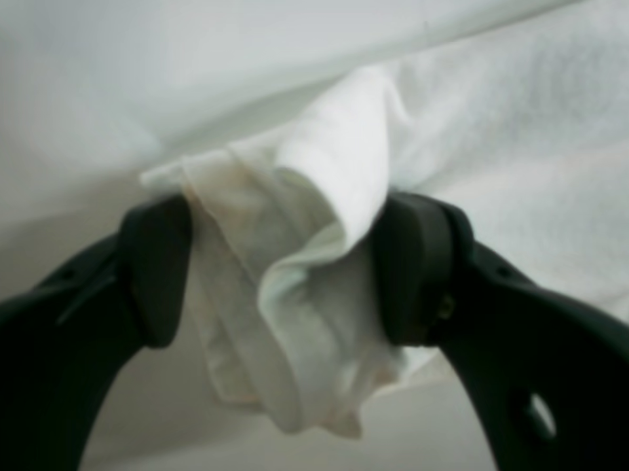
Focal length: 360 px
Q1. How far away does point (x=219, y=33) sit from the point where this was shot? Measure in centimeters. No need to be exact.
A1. 11 cm

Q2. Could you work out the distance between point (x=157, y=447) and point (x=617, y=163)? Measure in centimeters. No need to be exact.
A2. 20 cm

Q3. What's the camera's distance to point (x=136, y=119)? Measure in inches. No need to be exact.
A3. 5 in

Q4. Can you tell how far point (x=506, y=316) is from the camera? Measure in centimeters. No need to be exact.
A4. 7 cm

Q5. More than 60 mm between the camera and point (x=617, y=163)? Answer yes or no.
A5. yes

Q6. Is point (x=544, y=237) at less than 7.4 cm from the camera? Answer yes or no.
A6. no

